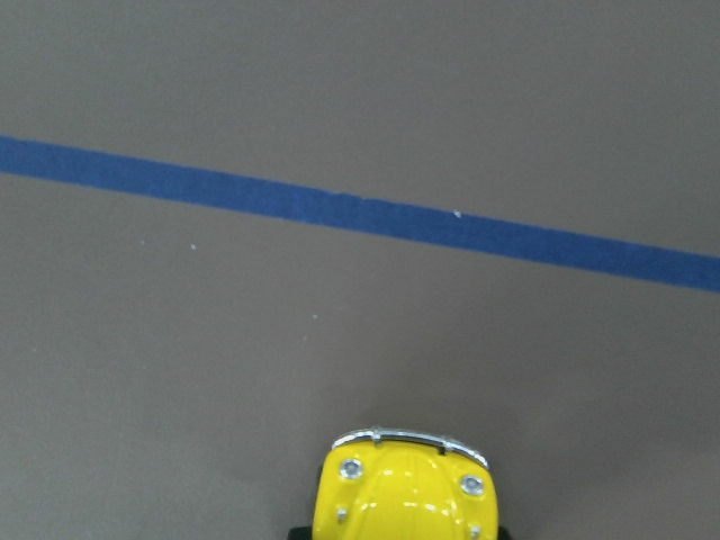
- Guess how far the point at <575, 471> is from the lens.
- ~16.0 cm
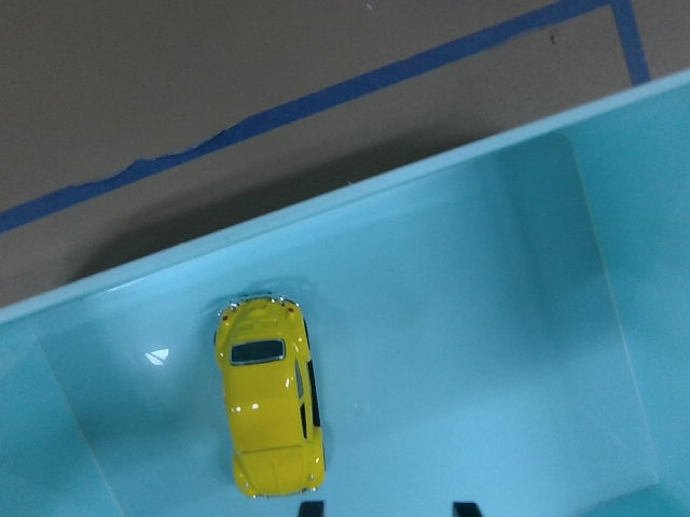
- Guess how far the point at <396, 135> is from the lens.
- ~25.9 cm
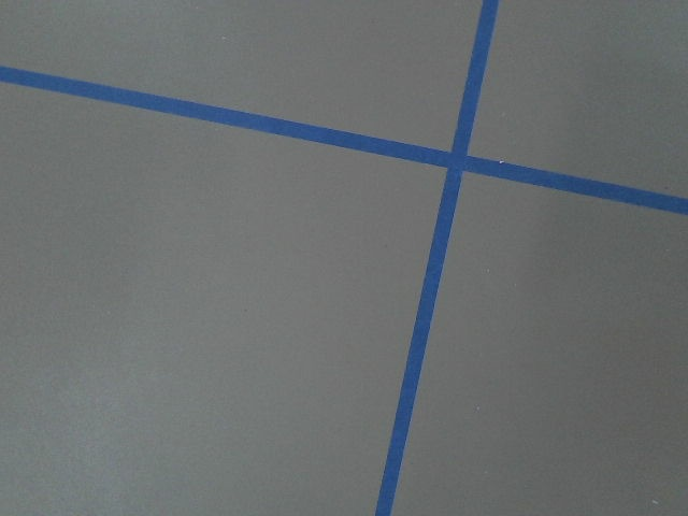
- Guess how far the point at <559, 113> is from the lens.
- ~31.1 cm
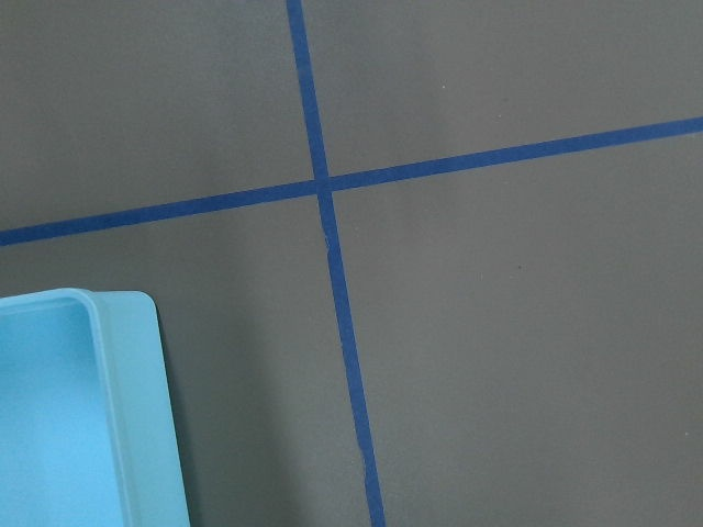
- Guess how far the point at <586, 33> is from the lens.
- ~35.5 cm
